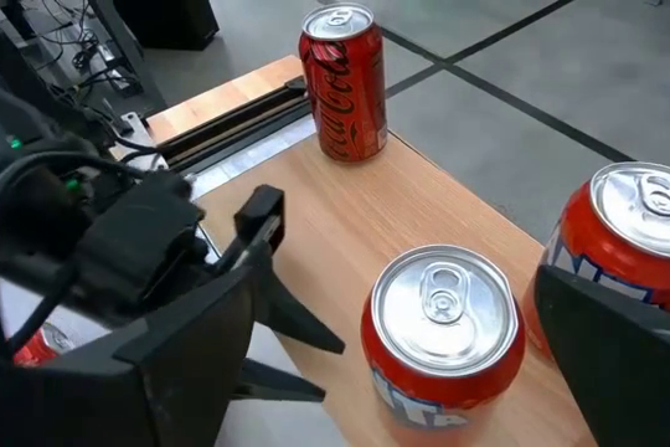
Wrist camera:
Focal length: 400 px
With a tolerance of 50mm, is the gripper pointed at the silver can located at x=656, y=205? no
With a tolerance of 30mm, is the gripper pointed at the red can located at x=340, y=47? no
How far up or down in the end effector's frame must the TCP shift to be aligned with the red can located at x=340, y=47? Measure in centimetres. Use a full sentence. The TCP, moving up or down in the gripper's own frame to center on the red can located at x=340, y=47, needs to go 7.2cm up.
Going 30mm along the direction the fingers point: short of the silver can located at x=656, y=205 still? yes
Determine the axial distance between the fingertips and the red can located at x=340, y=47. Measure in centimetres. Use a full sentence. The forward offset of the red can located at x=340, y=47 from the gripper's fingertips along the approach axis is 21.6cm.
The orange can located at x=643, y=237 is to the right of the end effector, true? yes
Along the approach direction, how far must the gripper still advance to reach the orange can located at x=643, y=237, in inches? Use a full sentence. The along-axis distance from the fingertips to the orange can located at x=643, y=237 works out to 2.1in.
